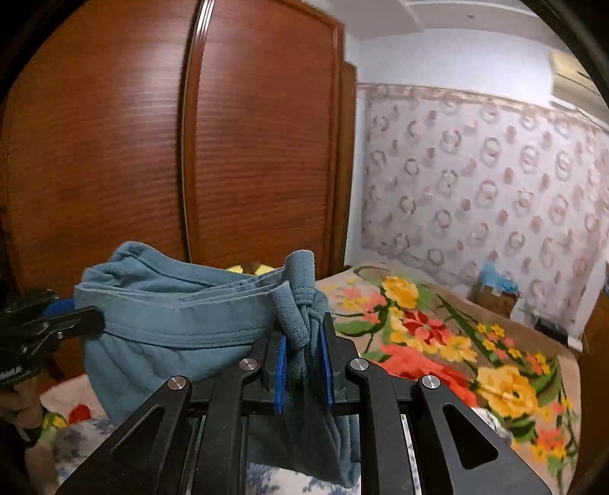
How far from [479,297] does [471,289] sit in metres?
0.234

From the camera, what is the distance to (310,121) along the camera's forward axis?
2.893 ft

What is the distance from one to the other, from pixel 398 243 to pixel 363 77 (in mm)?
1491

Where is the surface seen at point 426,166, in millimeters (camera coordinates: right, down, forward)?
(937, -710, 1483)

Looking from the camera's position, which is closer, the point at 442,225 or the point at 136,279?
the point at 136,279

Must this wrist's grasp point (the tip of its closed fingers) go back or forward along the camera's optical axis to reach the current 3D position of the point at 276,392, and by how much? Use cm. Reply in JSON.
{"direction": "back", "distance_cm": 5.9}

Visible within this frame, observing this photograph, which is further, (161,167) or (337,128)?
(337,128)

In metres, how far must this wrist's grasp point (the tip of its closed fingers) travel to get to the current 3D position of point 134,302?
0.110

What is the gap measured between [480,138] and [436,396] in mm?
1836

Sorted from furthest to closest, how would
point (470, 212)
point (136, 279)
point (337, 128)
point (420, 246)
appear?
point (420, 246), point (470, 212), point (337, 128), point (136, 279)

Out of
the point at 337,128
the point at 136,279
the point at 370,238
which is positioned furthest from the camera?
the point at 370,238

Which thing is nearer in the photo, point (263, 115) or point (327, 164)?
point (263, 115)

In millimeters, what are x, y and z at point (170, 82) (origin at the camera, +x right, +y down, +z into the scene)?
(-392, -548, 491)

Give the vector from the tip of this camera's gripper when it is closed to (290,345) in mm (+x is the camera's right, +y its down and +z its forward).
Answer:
(-5, 0, -28)

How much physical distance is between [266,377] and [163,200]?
0.732m

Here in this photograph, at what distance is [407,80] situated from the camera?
1.327 meters

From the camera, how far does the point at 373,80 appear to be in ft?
4.975

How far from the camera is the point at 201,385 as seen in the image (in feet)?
0.224

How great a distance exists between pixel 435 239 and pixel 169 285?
1.818 metres

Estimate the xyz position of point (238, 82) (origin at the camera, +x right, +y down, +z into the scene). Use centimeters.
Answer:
(-20.1, -59.8, 61.0)

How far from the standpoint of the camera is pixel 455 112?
1177 millimetres

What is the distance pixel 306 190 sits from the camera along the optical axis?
1009mm

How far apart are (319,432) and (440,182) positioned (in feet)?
5.929

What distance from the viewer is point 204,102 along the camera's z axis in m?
0.570

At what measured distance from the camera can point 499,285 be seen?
45.72 inches

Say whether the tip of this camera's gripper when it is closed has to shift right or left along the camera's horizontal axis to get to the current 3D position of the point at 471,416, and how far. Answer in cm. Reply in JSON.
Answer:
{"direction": "right", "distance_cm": 5.0}

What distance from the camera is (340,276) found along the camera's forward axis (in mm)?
1054
